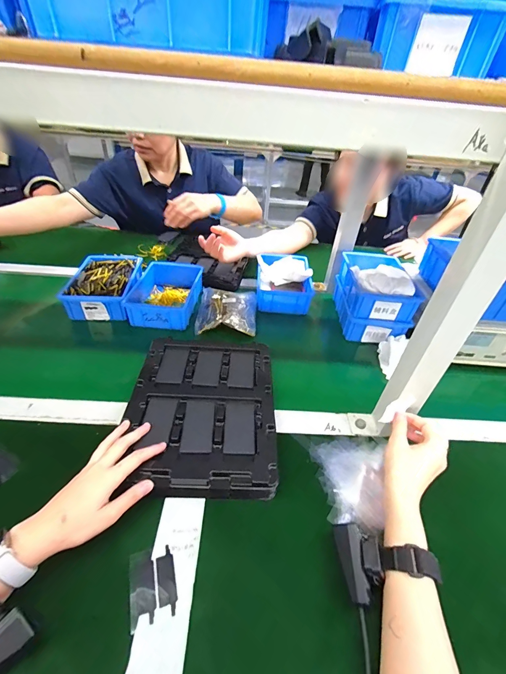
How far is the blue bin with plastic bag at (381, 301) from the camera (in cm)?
70.7
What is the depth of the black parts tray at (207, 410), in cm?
49.4
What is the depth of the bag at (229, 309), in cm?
71.0
